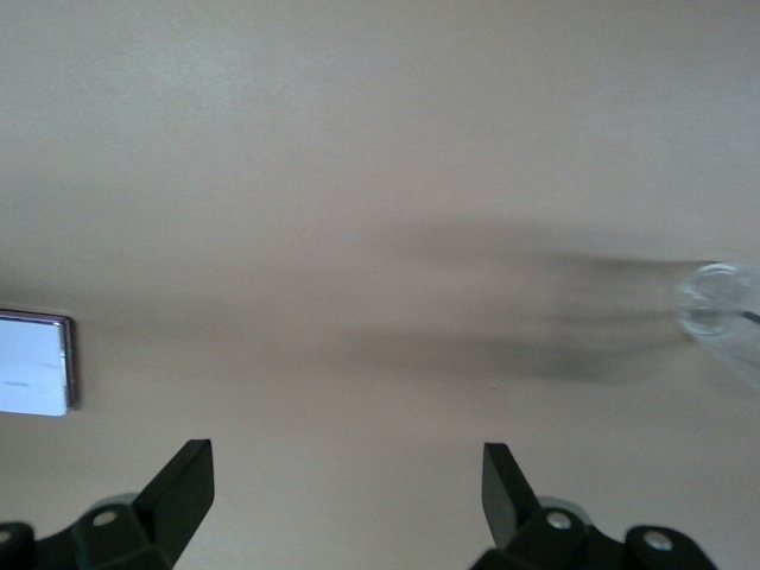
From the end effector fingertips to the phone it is 0.343 metres.
